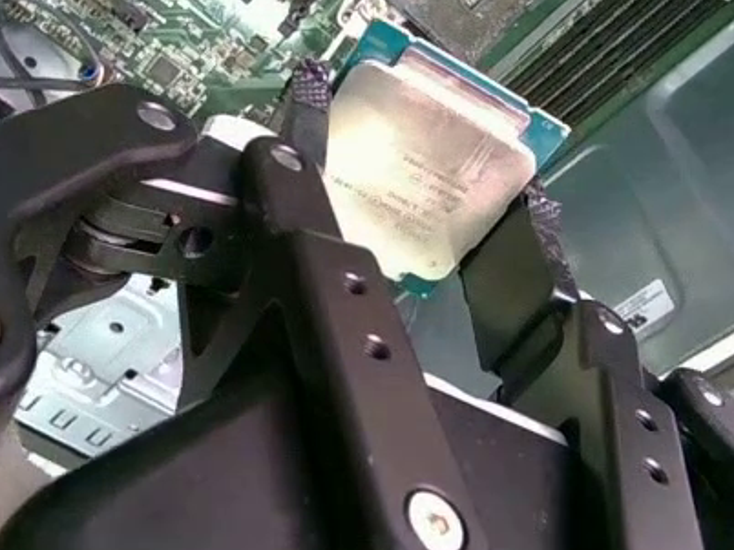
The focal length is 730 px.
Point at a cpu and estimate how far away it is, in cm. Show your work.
Location: (431, 137)
Endpoints: (329, 109), (501, 216)
Apparent size = sqrt((501 - 329)^2 + (216 - 109)^2) = 203 px
Real size: about 4.2 cm
Depth = focal length * real size / apparent size = 730 * 4.2 / 203 = 15.1 cm
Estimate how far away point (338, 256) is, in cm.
8.9
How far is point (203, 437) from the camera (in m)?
0.066
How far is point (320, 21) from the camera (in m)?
0.308
